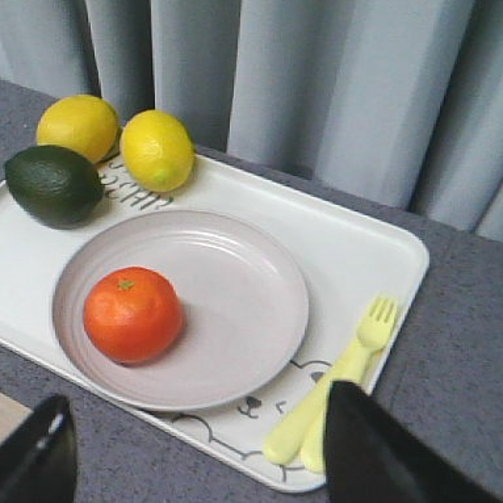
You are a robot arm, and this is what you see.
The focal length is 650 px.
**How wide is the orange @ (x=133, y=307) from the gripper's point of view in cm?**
6.9

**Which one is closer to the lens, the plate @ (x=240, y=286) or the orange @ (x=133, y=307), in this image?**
orange

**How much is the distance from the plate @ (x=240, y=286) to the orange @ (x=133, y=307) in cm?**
12.2

